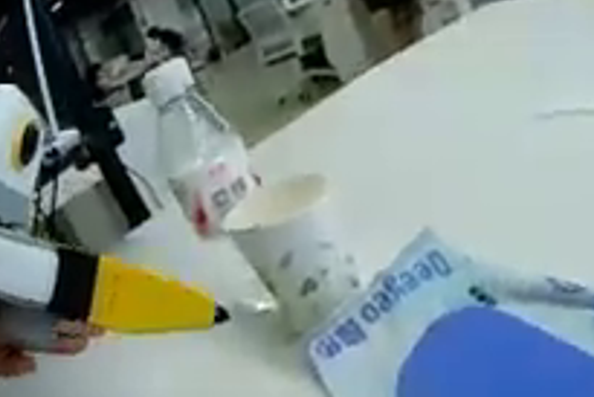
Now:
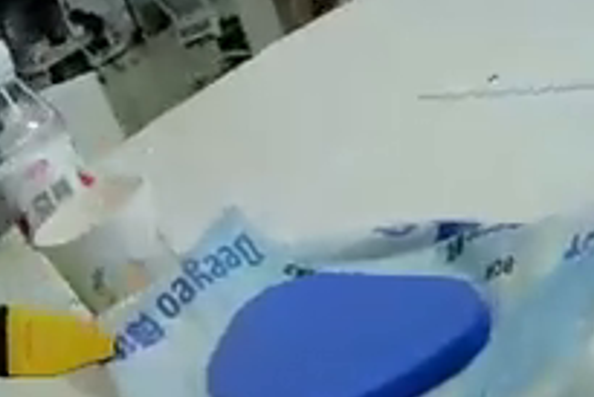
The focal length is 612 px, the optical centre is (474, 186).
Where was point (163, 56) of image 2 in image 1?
[240, 73]
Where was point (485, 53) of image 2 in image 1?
[591, 78]
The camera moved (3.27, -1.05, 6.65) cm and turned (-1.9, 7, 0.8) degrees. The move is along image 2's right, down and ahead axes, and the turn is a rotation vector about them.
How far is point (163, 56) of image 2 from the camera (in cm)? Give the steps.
In image 1: (240, 73)
Lens distortion: too large to triangulate
Depth by eye ≈ 447.8 cm
